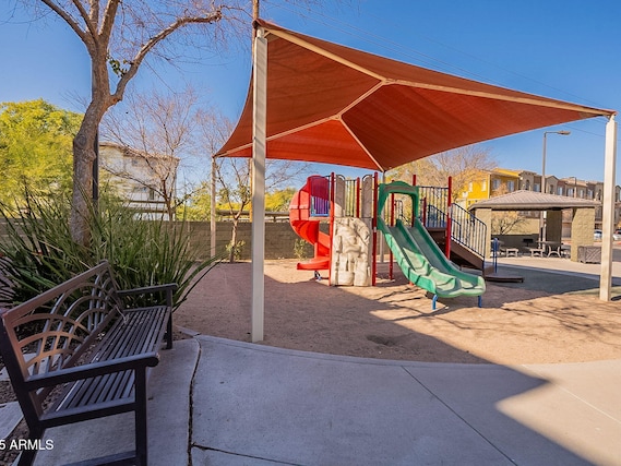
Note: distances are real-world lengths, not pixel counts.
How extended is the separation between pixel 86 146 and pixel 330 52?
3.14 meters

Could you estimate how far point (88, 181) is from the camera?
179 inches

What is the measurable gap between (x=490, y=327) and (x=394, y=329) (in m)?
1.38

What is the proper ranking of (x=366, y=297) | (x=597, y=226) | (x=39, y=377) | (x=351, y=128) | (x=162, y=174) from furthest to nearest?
(x=597, y=226)
(x=162, y=174)
(x=351, y=128)
(x=366, y=297)
(x=39, y=377)

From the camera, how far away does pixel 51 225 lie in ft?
13.2

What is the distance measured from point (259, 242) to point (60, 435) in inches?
95.0

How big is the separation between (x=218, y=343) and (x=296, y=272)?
6.92 m

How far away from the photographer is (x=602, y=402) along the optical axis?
9.00 ft

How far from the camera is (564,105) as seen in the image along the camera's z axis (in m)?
5.64

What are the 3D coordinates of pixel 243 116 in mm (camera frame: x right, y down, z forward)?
(-1340, -2369, 7445)

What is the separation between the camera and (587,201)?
48.0 ft

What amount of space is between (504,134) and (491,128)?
53 cm

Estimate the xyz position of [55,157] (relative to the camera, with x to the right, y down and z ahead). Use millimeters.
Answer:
(-11916, -3522, 17508)

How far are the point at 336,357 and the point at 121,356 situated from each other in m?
2.00

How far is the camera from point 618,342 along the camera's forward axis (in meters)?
4.31

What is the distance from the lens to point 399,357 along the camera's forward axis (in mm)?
3813

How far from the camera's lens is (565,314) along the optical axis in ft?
18.8

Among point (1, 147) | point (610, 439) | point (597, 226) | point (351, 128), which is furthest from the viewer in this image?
point (597, 226)

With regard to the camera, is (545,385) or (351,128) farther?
(351,128)

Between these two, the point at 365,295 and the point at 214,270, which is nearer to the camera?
the point at 365,295

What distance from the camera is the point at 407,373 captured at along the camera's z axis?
3209mm

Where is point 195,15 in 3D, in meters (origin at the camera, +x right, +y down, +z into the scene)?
(-1.92, -3.65, 6.20)

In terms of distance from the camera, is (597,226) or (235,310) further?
(597,226)
